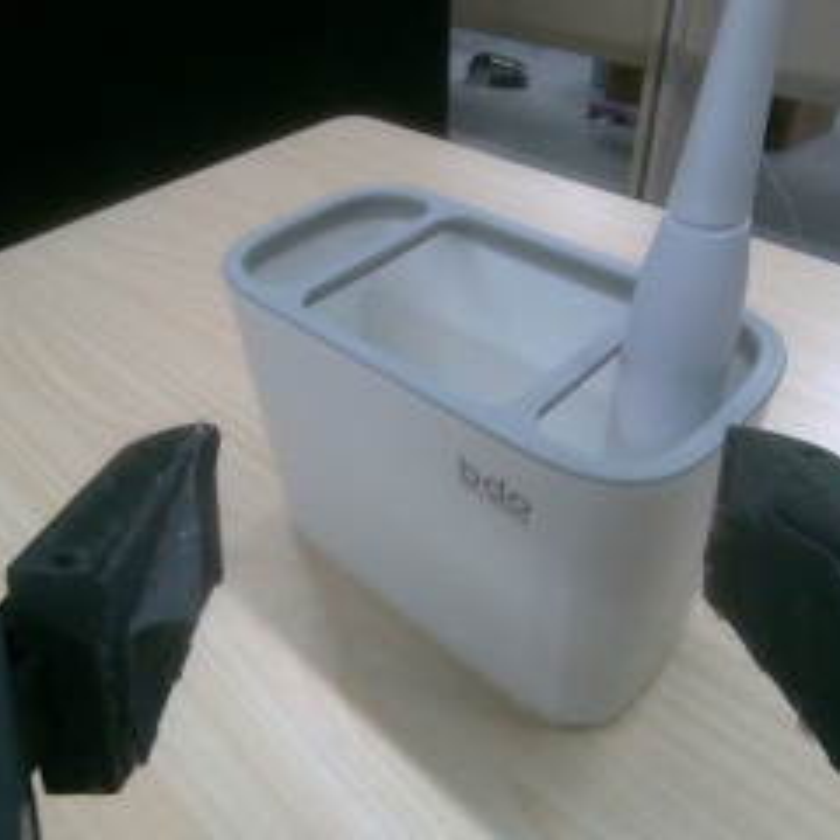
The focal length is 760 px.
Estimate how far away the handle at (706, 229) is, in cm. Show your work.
Physical size: about 1.7 cm
Opposite edges: (661, 220), (747, 237)
Size in pixels = sqrt((747 - 661)^2 + (237 - 220)^2) = 88 px
Distance = focal length * physical size / size in pixels = 760 * 1.7 / 88 = 14.7 cm
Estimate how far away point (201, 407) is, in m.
0.353
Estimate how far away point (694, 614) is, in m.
0.256
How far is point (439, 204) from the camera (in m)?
0.247
